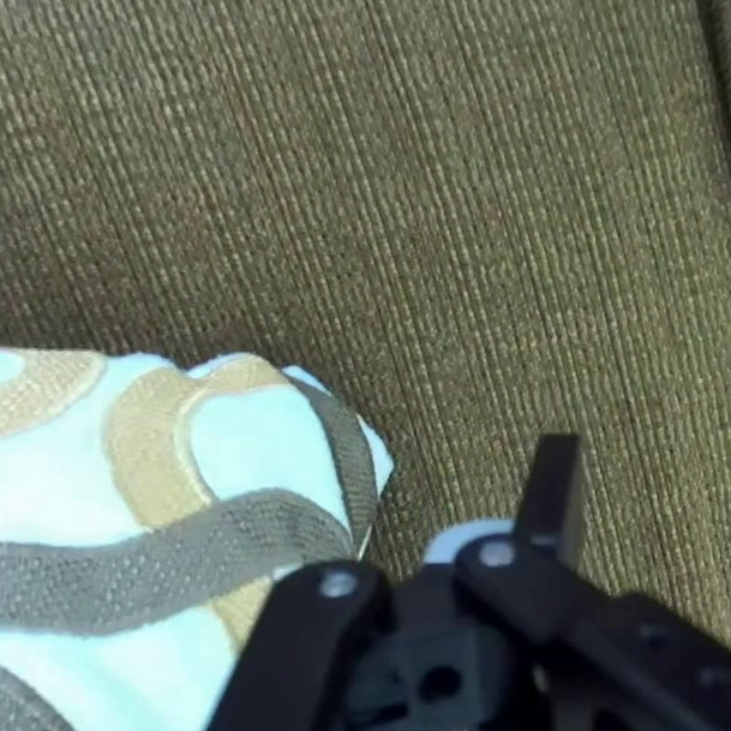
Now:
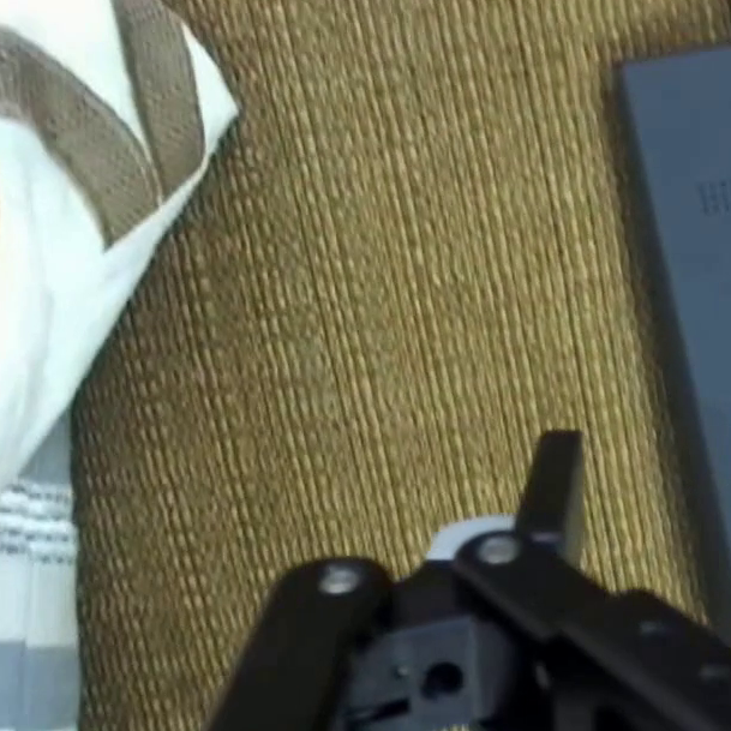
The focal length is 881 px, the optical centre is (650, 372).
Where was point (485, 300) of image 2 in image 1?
hidden
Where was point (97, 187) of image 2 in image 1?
hidden
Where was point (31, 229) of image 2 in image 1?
hidden
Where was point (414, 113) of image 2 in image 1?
hidden
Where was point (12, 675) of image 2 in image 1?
out of view
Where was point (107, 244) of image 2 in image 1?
hidden
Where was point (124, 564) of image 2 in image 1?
out of view
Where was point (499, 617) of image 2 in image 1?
on the gripper
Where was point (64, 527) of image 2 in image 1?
out of view
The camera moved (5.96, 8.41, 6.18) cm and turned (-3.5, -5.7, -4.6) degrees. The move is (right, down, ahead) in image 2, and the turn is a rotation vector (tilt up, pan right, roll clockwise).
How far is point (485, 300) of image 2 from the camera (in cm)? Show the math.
Match in image 1: hidden, so can't triangulate
Depth ≈ 26.2 cm
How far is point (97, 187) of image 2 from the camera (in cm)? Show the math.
Match in image 1: hidden, so can't triangulate
Depth ≈ 21.4 cm
